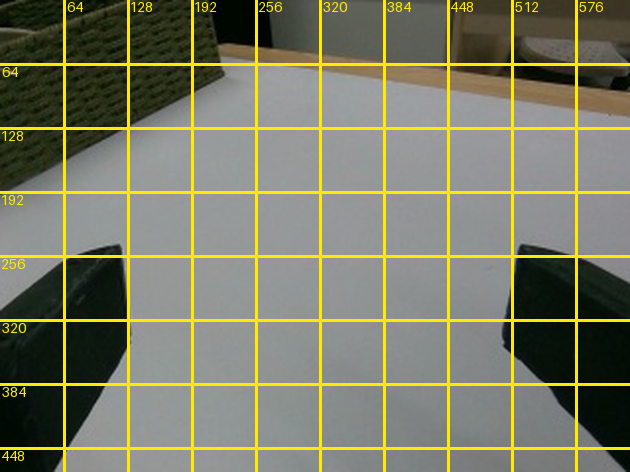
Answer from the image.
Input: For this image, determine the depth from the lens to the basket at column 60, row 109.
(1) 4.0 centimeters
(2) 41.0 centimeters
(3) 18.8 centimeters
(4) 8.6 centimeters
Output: (2) 41.0 centimeters
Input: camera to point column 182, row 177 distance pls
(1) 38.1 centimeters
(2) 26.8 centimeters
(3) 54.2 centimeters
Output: (1) 38.1 centimeters
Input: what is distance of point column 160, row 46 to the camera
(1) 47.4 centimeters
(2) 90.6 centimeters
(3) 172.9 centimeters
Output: (1) 47.4 centimeters
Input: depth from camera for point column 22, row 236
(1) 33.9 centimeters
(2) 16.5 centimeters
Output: (1) 33.9 centimeters
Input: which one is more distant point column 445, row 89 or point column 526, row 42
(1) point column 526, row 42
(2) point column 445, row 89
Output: (1) point column 526, row 42
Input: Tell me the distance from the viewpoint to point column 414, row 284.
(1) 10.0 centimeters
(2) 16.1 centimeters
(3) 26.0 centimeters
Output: (3) 26.0 centimeters
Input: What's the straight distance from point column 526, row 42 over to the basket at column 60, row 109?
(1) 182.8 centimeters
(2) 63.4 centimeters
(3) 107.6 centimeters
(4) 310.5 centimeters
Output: (1) 182.8 centimeters
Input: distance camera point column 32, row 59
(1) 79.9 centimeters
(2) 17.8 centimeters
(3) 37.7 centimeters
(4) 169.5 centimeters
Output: (3) 37.7 centimeters
